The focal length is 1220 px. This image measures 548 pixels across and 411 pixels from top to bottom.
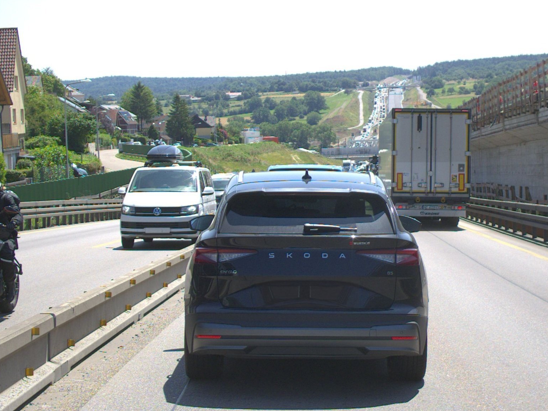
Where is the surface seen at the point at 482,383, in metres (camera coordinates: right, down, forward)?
(1.61, 1.36, 9.35)

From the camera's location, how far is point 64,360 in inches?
376

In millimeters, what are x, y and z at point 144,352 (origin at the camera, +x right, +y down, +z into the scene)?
(-1163, 1317, 11001)

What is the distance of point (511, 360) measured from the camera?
10.5m

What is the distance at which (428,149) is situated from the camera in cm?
3958

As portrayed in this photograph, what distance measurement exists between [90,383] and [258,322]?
5.83ft

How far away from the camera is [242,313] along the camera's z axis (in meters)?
8.22

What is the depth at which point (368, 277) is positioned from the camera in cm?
822

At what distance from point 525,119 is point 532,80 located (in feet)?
11.0

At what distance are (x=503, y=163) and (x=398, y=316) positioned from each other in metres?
65.4

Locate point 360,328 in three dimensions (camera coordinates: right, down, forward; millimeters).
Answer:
(581, 820, 8134)

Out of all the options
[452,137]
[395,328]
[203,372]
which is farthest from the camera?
[452,137]

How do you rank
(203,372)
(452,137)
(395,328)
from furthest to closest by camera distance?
(452,137)
(203,372)
(395,328)

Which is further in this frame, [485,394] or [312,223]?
[485,394]

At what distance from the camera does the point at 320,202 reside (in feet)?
27.6

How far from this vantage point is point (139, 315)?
42.8ft

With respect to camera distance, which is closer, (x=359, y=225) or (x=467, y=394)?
(x=359, y=225)

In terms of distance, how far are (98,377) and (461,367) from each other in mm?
2993

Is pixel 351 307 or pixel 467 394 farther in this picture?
pixel 467 394

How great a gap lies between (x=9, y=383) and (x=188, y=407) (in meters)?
1.21

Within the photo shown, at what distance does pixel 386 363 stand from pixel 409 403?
1.70ft

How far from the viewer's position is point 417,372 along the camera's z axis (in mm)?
8720

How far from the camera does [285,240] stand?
819 cm
